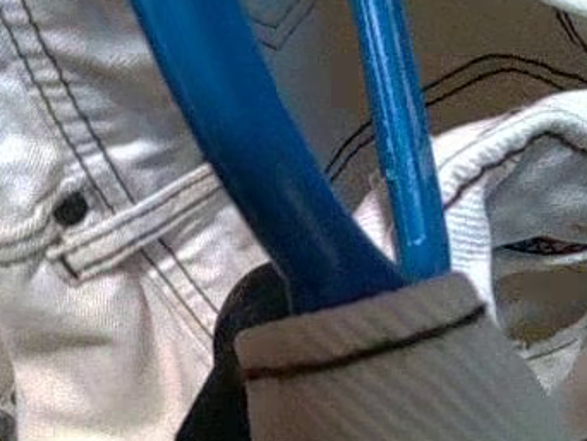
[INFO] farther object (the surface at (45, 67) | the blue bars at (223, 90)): surface at (45, 67)
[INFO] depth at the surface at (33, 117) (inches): 4.9
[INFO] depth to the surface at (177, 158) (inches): 5.3
